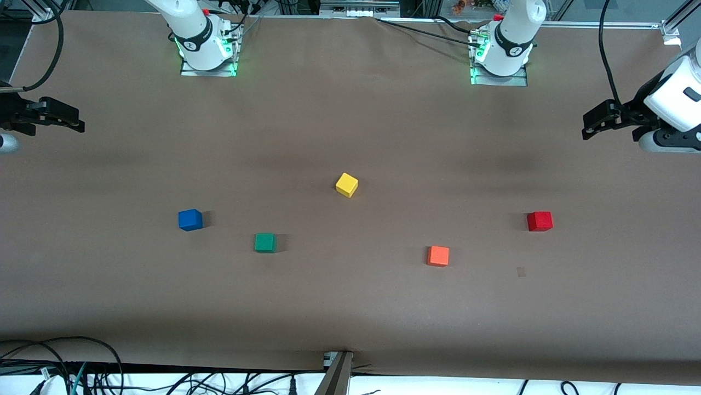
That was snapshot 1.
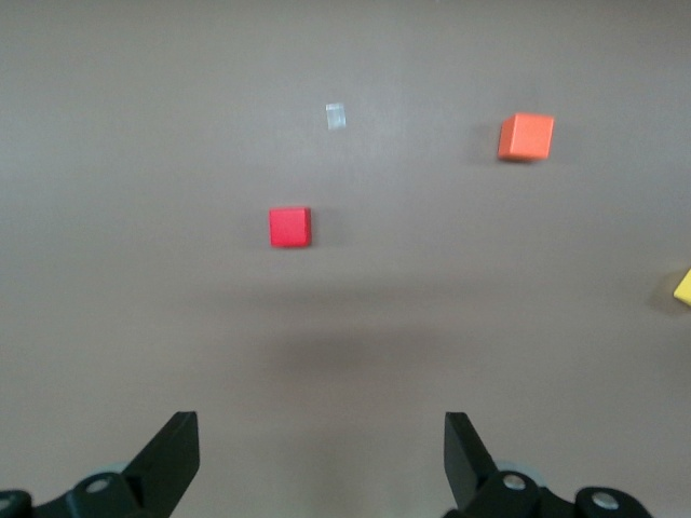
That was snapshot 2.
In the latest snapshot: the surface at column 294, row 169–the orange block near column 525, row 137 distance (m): 0.302
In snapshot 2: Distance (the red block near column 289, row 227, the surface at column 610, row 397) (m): 0.540
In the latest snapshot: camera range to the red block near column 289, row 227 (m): 0.541
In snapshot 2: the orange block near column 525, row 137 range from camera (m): 0.517
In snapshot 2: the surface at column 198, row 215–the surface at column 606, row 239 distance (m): 0.576
